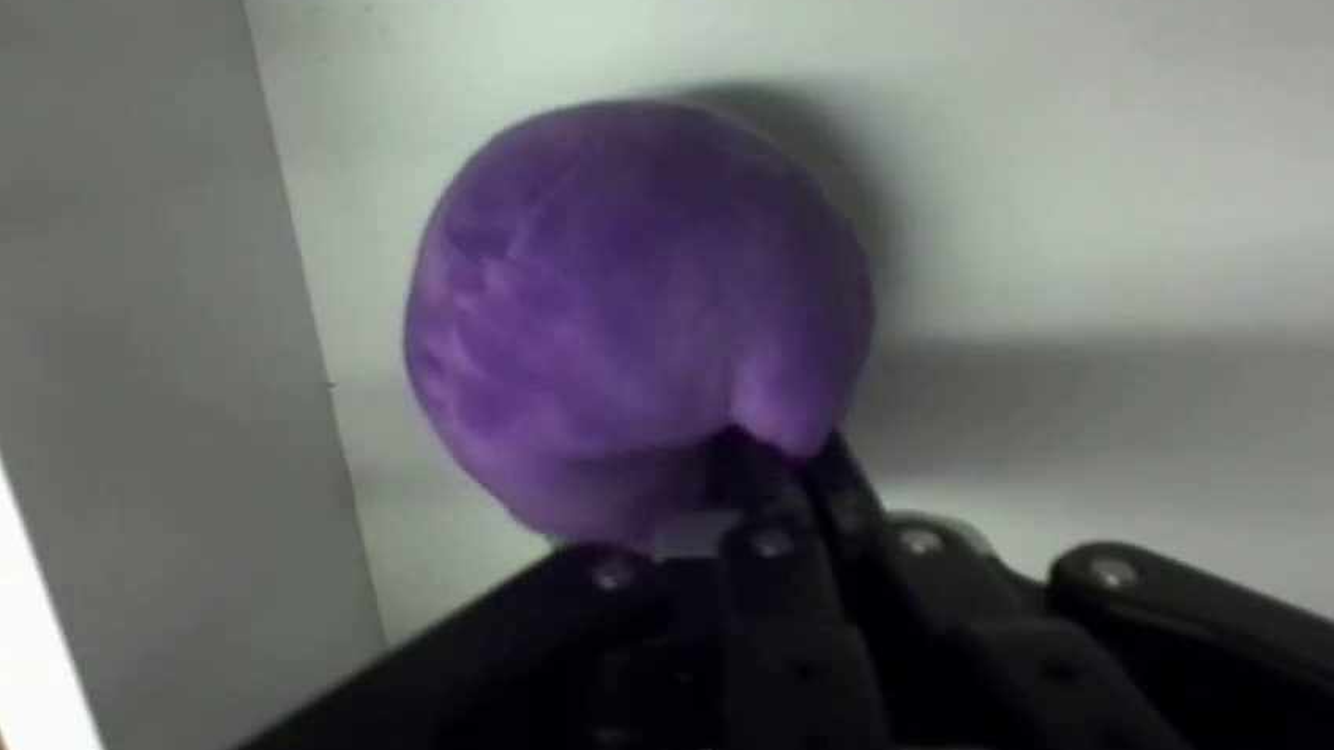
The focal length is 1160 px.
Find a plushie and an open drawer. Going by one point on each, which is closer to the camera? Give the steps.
Plushie: pixel (632, 281), depth ~ 14.6 cm
Open drawer: pixel (1200, 75), depth ~ 18.2 cm
Comparison: 14.6 < 18.2
Closer to the camera: plushie
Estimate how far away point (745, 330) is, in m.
0.148
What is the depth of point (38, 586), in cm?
13.7
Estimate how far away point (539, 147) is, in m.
0.157
